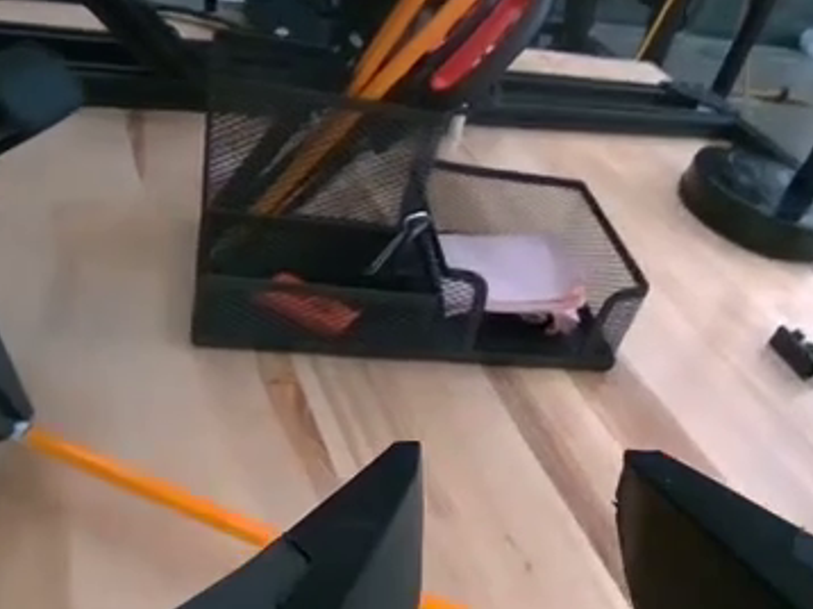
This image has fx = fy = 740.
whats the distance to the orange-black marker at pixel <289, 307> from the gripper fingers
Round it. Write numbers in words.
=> Twenty-two centimetres
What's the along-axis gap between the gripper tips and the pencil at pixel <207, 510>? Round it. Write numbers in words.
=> Twelve centimetres
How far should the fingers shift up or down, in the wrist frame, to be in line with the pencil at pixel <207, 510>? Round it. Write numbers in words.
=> Nine centimetres down
